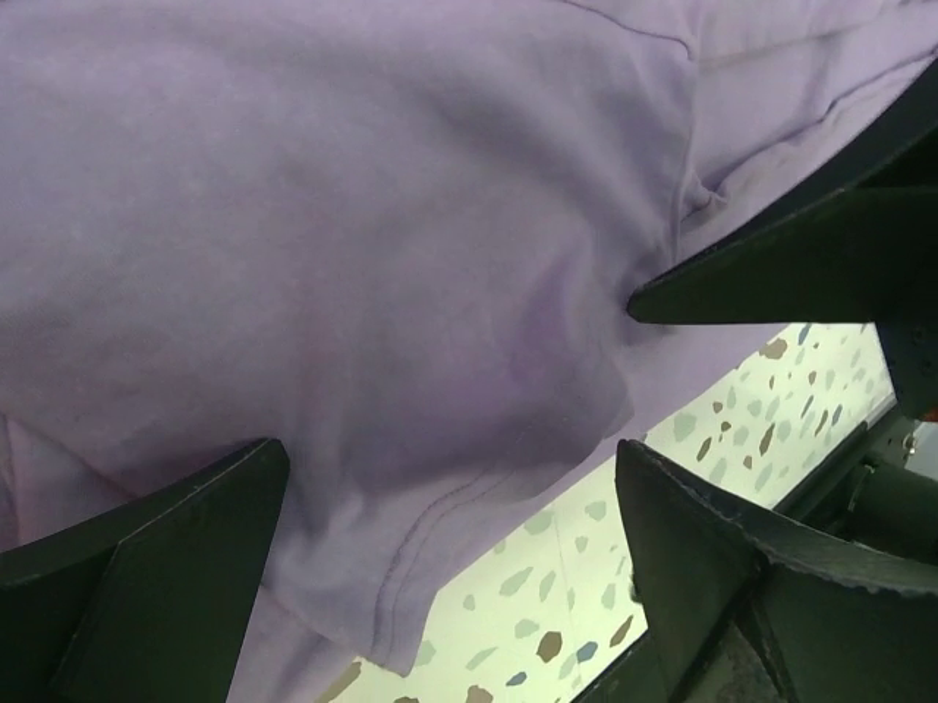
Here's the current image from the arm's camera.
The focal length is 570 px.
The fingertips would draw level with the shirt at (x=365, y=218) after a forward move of 42 mm.
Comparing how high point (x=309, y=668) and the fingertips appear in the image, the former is lower.
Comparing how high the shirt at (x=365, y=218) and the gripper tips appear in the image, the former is higher.
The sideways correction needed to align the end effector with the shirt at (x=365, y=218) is 20 mm to the left.
